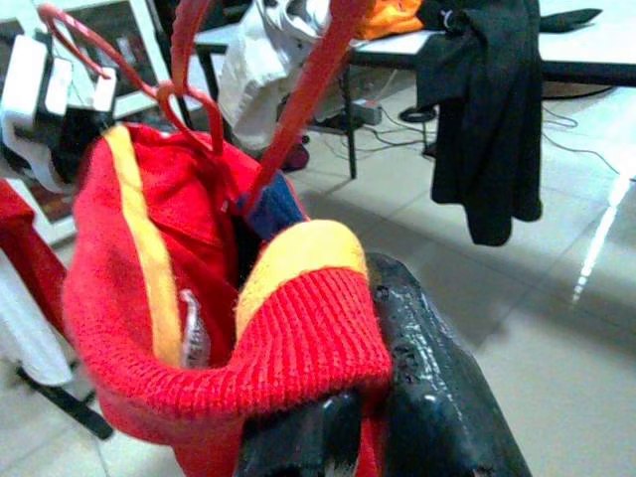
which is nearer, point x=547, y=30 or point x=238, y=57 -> Point x=547, y=30
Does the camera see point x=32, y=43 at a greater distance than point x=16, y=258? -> No
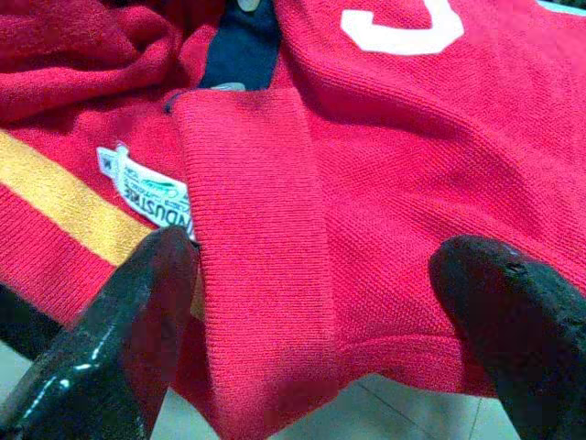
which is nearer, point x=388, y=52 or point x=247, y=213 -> Point x=247, y=213
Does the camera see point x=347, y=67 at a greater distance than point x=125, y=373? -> Yes
